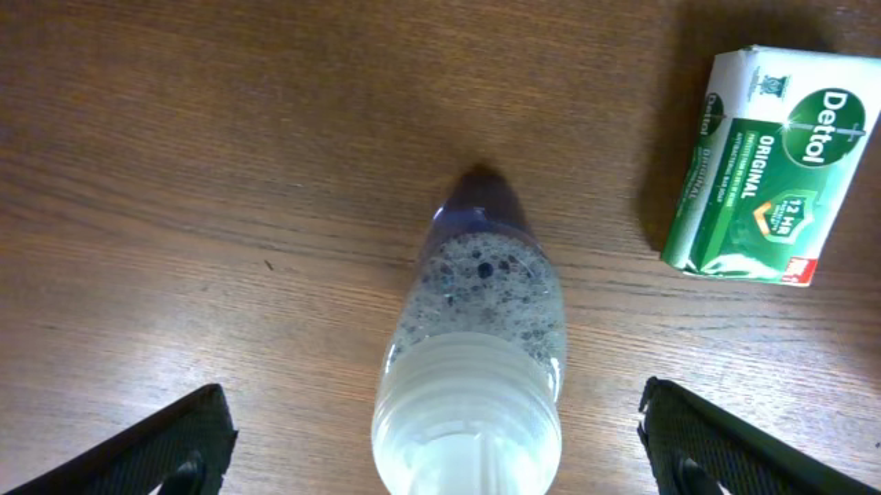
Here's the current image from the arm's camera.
is the green pack at pixel (793, 101) left of the jaws
(A) Yes
(B) No
Answer: B
Give the along-axis distance from the fingertip plane to the green pack at pixel (793, 101).
(A) 4.4 cm
(B) 9.5 cm
(C) 20.6 cm
Answer: B
How much up or down, in gripper terms, separates the jaws' aim from the green pack at pixel (793, 101)?
(A) down by 5.0 cm
(B) up by 5.0 cm
Answer: B
